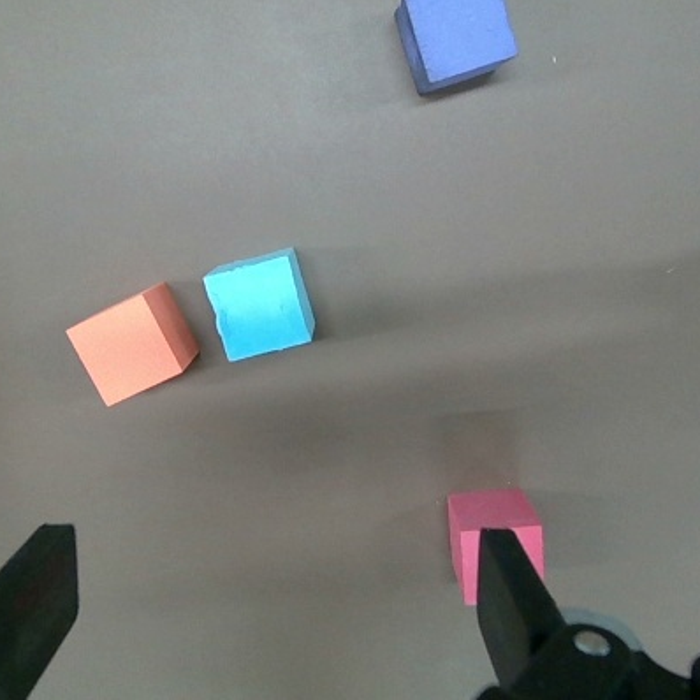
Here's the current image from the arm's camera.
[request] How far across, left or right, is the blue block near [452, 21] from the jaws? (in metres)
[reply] 0.090 metres right
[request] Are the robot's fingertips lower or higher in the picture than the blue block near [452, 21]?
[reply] Lower
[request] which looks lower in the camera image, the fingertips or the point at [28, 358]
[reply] The fingertips
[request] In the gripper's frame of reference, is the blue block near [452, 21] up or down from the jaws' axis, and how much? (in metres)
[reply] 0.203 metres up
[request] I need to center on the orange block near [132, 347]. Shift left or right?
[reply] Left
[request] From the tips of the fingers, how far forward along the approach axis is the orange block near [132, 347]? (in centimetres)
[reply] 29.4 centimetres
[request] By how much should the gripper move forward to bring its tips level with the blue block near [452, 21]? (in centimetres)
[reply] 27.7 centimetres
